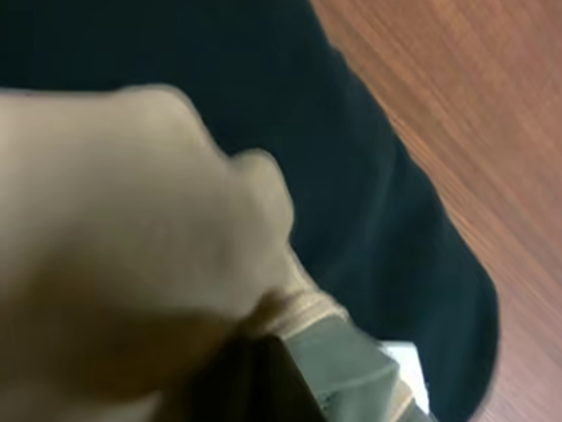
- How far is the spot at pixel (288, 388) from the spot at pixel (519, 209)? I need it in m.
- Roughly 0.243 m
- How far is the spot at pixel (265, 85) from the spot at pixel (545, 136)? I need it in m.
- Roughly 0.211 m
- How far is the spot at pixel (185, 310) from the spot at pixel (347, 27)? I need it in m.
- Roughly 0.147 m
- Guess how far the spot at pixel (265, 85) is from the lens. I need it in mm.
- Roughly 152 mm
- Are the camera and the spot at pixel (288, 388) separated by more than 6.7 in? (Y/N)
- N
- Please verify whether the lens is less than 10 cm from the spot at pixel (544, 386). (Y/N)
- N
